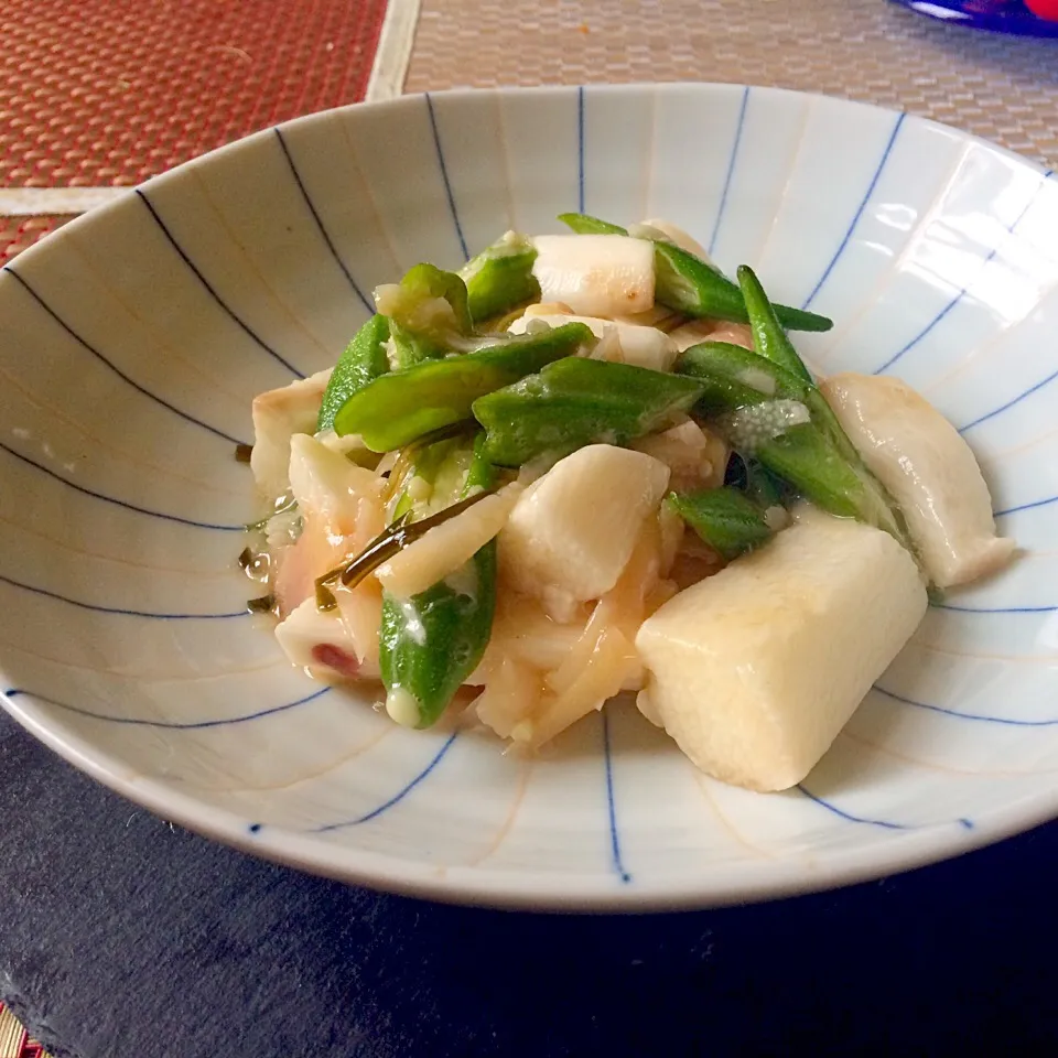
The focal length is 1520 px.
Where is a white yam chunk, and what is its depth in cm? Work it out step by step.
Position in the image: (779, 648)
Edge pixels: (678, 741), (896, 542)
Span in pixels = √((896 - 678)² + (741 - 542)²) = 295 px
Physical span ≈ 4.3 cm
Distance = focal length · physical span / span in pixels = 1520 · 4.3 / 295 = 22.2 cm
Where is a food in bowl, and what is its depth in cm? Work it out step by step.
Position in the image: (612, 506)
Edge pixels: (254, 456), (1008, 556)
Span in pixels = √((1008 - 254)² + (556 - 456)²) = 761 px
Physical span ≈ 12.0 cm
Distance = focal length · physical span / span in pixels = 1520 · 12.0 / 761 = 24.0 cm
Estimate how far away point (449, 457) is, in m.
0.245
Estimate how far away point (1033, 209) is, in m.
0.283
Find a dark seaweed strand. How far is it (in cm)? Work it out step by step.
Position in the image: (391, 544)
Edge pixels: (316, 597), (493, 489)
Span in pixels = √((493 - 316)² + (597 - 489)²) = 207 px
Physical span ≈ 3.2 cm
Distance = focal length · physical span / span in pixels = 1520 · 3.2 / 207 = 23.5 cm
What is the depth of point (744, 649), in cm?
21.2
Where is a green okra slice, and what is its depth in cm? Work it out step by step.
Position in the image: (451, 385)
Edge pixels: (336, 431), (590, 330)
Span in pixels = √((590 - 336)² + (431 - 330)²) = 273 px
Physical span ≈ 4.3 cm
Distance = focal length · physical span / span in pixels = 1520 · 4.3 / 273 = 23.9 cm
